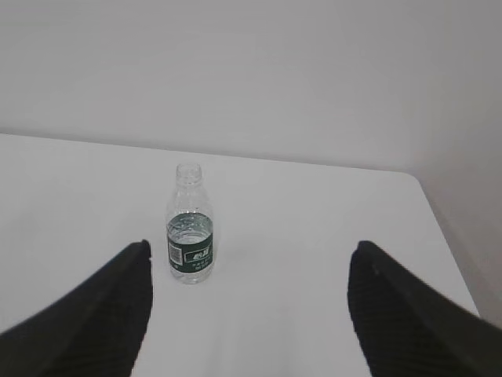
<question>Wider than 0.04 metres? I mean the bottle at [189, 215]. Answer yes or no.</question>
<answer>Yes.</answer>
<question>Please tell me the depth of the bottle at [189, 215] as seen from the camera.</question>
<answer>Roughly 46.2 centimetres.</answer>
